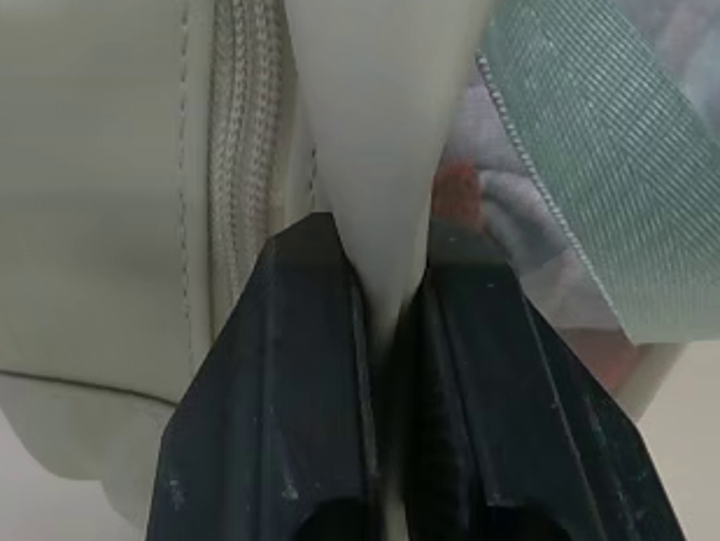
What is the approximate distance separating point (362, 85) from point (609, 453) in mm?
36

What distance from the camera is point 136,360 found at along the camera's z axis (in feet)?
0.425

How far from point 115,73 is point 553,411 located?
6.3 centimetres

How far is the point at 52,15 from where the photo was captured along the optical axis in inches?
3.97

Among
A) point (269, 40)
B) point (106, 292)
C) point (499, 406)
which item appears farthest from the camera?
point (106, 292)

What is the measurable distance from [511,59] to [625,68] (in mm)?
13

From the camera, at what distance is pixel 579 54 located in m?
0.099

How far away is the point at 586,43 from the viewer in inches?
3.87

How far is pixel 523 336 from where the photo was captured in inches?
2.85

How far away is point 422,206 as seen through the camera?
0.265 feet

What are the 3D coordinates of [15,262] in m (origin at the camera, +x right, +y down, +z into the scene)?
(-0.047, -0.001, 0.123)

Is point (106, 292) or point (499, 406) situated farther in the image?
point (106, 292)

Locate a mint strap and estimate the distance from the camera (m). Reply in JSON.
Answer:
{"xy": [702, 199], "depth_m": 0.112}

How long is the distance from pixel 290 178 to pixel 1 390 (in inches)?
2.88

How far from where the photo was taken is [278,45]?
0.312 ft

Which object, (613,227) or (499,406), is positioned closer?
(499,406)

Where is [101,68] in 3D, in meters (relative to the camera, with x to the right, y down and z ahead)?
(-0.030, -0.023, 0.103)

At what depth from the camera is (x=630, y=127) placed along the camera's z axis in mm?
105
